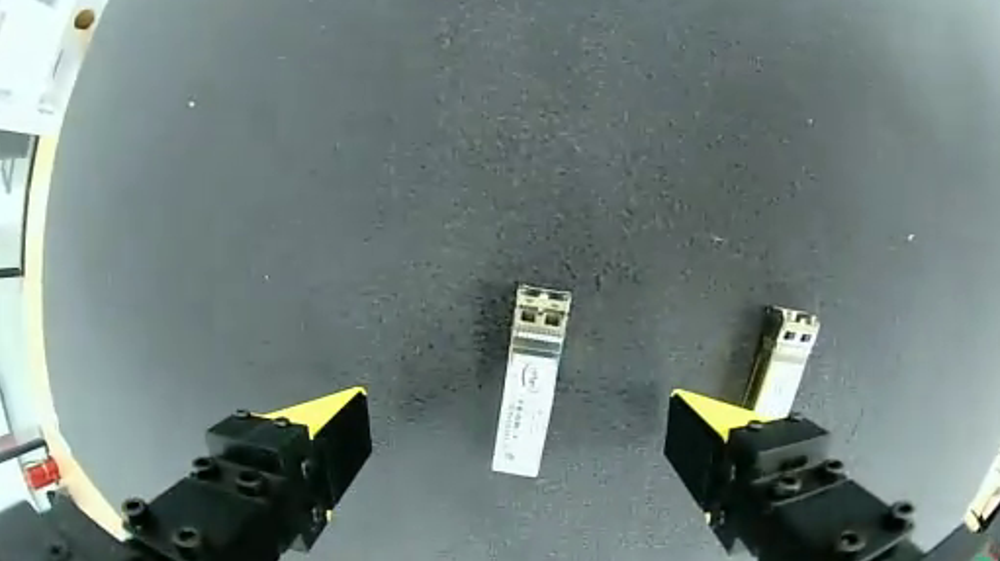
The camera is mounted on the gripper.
[request] What's the camera depth reading for the small silver rectangular optical module in millimetres?
[reply] 108 mm
[request] Quick check: width of the small silver rectangular optical module in millimetres?
[reply] 14 mm
